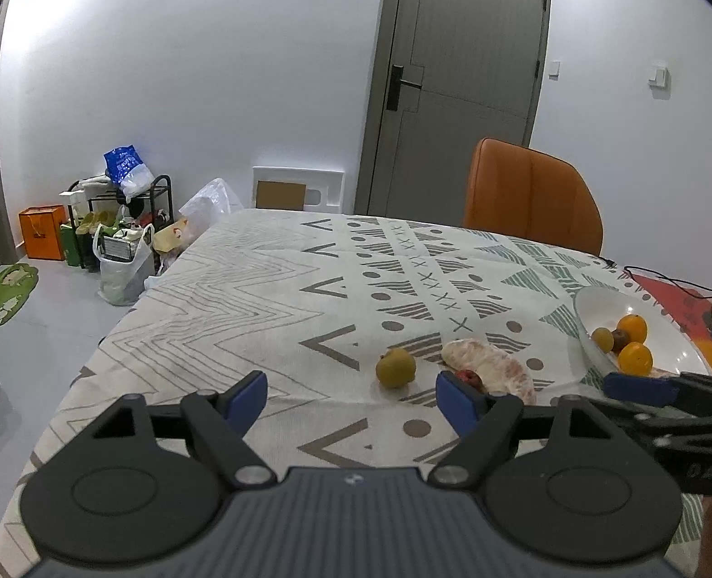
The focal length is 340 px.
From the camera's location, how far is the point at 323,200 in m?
1.666

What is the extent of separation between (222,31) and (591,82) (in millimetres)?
1717

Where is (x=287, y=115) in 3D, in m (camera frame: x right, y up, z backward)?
(-0.330, 0.841, -1.458)

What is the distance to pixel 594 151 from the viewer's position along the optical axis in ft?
3.511

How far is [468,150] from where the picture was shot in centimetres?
158.3

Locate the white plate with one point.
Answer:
(597, 306)

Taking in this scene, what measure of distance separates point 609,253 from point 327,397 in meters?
1.303

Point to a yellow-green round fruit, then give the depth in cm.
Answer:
[395, 367], 21.9 cm

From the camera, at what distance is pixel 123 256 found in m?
1.292

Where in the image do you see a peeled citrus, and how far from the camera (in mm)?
(488,370), 232 mm

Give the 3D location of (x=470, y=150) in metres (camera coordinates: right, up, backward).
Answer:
(0.593, 0.720, -1.584)

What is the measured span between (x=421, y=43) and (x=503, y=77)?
461 millimetres

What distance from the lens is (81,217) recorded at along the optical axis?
57.19 inches

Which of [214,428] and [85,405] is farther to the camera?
[85,405]

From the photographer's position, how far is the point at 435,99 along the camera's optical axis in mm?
1446

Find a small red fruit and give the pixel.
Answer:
(467, 379)

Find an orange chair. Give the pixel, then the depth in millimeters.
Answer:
[528,197], 775 millimeters

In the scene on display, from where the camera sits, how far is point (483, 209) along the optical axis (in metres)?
0.688

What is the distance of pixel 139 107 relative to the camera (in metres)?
1.327

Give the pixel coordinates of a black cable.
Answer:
[648, 271]

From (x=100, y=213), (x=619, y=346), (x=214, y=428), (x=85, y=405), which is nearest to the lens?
(x=214, y=428)

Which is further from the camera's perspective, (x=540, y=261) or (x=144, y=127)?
(x=144, y=127)

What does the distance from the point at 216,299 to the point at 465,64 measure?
169.1 cm
